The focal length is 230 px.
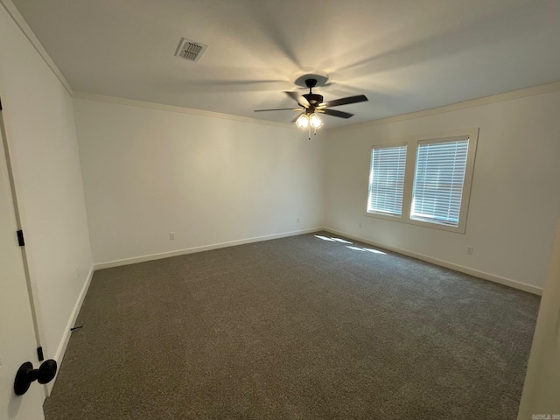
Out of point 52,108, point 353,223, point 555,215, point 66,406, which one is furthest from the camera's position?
point 353,223

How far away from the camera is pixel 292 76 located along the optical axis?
2.60m

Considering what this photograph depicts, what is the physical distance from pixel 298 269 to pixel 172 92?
3.15 metres

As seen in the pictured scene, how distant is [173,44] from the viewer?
79.0 inches

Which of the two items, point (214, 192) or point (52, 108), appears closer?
point (52, 108)

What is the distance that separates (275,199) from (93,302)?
352cm

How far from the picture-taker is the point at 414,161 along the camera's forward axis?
160 inches

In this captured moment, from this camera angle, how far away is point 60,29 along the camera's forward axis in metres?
1.79

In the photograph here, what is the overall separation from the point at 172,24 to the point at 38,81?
133cm

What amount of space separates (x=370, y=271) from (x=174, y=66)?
3.69 metres

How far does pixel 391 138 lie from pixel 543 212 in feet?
7.74

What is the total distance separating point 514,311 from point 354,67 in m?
3.18

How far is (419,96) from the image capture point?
10.5 feet

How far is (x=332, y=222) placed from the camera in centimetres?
583

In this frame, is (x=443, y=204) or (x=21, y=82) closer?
(x=21, y=82)

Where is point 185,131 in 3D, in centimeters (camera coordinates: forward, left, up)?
(399, 164, 136)

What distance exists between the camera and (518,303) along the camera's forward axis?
2.71m

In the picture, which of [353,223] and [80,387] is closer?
[80,387]

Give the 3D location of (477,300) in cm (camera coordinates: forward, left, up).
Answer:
(278, -239, -110)

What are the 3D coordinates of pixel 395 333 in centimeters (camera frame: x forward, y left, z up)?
(220, -111, -119)

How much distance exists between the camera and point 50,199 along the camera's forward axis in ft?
6.50

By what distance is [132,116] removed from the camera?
355 centimetres

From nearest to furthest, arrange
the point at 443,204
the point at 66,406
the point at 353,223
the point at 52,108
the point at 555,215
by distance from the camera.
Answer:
the point at 66,406 < the point at 52,108 < the point at 555,215 < the point at 443,204 < the point at 353,223
